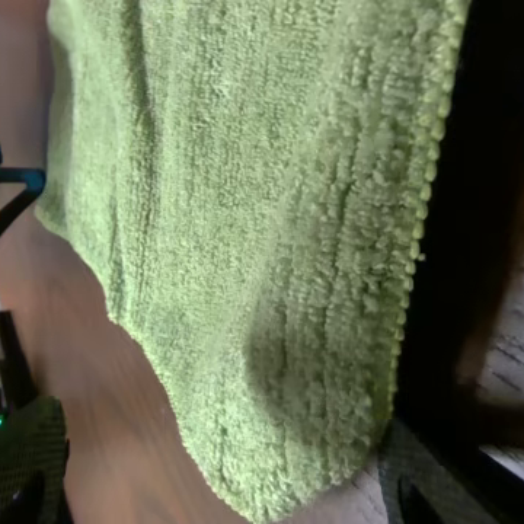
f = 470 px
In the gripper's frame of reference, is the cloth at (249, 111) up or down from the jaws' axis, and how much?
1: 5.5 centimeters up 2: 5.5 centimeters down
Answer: 1
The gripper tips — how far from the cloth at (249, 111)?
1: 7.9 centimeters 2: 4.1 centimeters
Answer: 1
